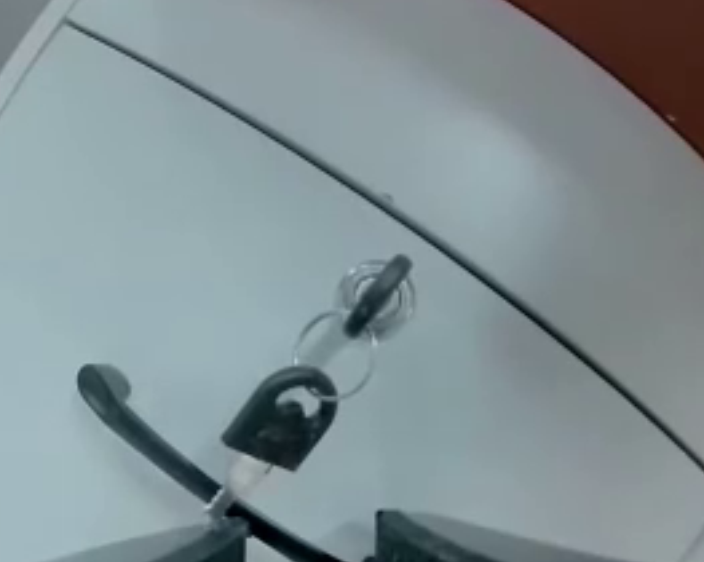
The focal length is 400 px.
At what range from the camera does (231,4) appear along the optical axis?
0.115 m

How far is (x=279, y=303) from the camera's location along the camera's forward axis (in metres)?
0.109

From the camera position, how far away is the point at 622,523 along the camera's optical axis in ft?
0.350

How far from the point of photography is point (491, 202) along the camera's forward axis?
0.111m

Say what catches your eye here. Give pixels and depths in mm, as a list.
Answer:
- black handle (145,440): 105 mm
- white cabinet door (60,258): 110 mm

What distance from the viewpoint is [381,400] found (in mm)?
107

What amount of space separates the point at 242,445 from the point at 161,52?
0.406ft

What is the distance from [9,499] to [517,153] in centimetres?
20.4

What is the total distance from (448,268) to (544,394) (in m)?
0.045

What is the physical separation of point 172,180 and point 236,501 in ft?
0.320

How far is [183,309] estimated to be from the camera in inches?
4.29

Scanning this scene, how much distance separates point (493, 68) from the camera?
11.3 centimetres

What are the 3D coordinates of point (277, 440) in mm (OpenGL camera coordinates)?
(-19, -42, -99)

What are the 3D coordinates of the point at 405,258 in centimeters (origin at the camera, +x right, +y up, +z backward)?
(1.4, 0.6, -10.9)

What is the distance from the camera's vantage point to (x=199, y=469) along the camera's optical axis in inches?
4.15
